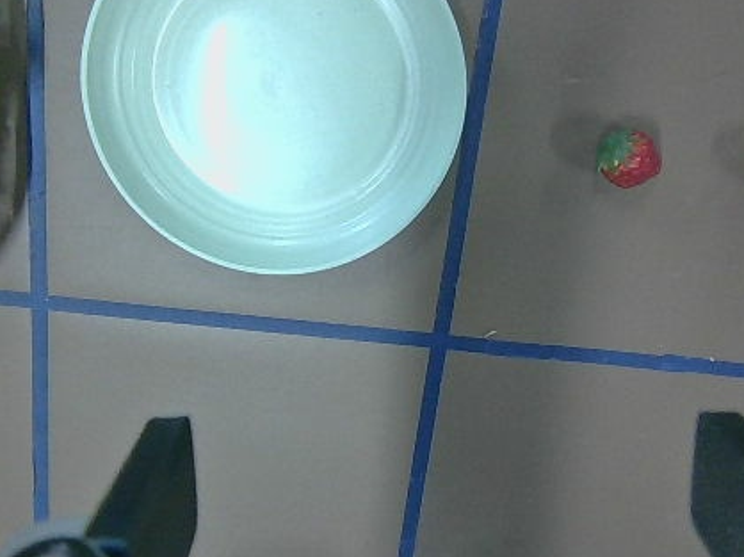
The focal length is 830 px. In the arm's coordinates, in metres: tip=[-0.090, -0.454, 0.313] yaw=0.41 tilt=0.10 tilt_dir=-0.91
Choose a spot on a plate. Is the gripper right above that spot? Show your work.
Plate: pixel (274, 75)
Where the gripper would land: (400, 132)
Gap right in the picture ≈ -0.066 m
Gap up in the picture ≈ 0.031 m
Picture right, in the arm's axes = (cos(yaw), sin(yaw)) = (cos(0.41), sin(0.41)) = (0.917, 0.399)
Picture up, in the arm's axes = (-sin(yaw), cos(yaw)) = (-0.399, 0.917)
Move = gap right * picture right + gap up * picture up = -0.066 * (0.917, 0.399) + 0.031 * (-0.399, 0.917) = (-0.073, 0.002) m
Goal = tip + move = (-0.090, -0.454) + (-0.073, 0.002) = (-0.163, -0.452) m
Length of the move = sqrt((-0.073)^2 + 0.002^2) = 0.073 m
Lined up (within 0.02 m)? 0.073 >= 0.02, so no
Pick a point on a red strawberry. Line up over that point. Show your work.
Red strawberry: pixel (627, 155)
Where the gripper would land: (400, 132)
Gap right in the picture ≈ 0.118 m
Gap up in the picture ≈ -0.012 m
Picture right, in the arm's axes = (cos(yaw), sin(yaw)) = (cos(0.41), sin(0.41)) = (0.917, 0.399)
Picture up, in the arm's axes = (-sin(yaw), cos(yaw)) = (-0.399, 0.917)
Move = gap right * picture right + gap up * picture up = 0.118 * (0.917, 0.399) + (-0.012) * (-0.399, 0.917) = (0.113, 0.036) m
Goal = tip + move = (-0.090, -0.454) + (0.113, 0.036) = (0.023, -0.418) m
Length of the move = sqrt(0.113^2 + 0.036^2) = 0.119 m
Lined up already (within 0.02 m)? 0.119 >= 0.02, so no
